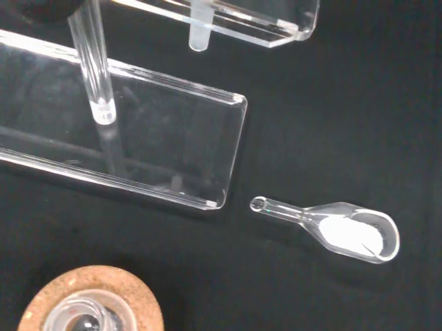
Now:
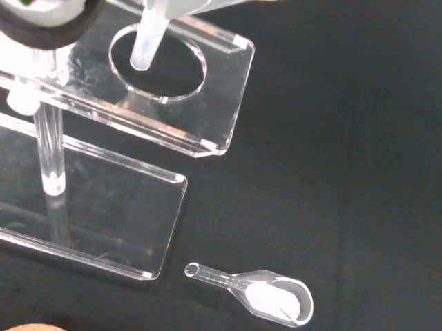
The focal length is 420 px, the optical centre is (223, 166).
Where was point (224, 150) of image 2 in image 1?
[309, 33]
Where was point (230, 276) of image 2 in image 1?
[302, 210]
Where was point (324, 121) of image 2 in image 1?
[407, 27]
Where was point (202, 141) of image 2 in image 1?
[279, 21]
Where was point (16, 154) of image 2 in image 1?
[61, 81]
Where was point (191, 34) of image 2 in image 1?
out of view
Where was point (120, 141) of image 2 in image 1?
[170, 63]
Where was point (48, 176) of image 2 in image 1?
[96, 102]
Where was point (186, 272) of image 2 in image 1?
[252, 206]
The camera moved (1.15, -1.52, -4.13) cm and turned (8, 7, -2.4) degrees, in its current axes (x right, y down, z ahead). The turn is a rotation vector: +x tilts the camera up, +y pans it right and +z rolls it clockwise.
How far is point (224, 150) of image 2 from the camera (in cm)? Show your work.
Same point in image 1: (309, 33)
Lens distortion: small
Corrected for the turn = (309, 33) rotated by (-8, -7, 2.4) degrees = (259, 99)
Disparity in y = 99 - 150 = -51 px
Pixels from centre = 99 - 166 = -67 px
Depth = (focal length · move down - pixels from centre · move ahead) / disparity = (420 · (-1.52) - (-67) · (-4.13)) / (-51) = (-638.4 - 276.71) / (-51) = -915.11 / (-51) = 17.9 cm
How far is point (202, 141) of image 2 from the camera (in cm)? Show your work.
Same point in image 1: (279, 21)
Lens distortion: small
Corrected for the turn = (279, 21) rotated by (-8, -7, 2.4) degrees = (231, 86)
Disparity in y = 86 - 141 = -55 px
Pixels from centre = 86 - 166 = -80 px
Depth = (focal length · move down - pixels from centre · move ahead) / disparity = (420 · (-1.52) - (-80) · (-4.13)) / (-55) = (-638.4 - 330.4) / (-55) = -968.8 / (-55) = 17.6 cm
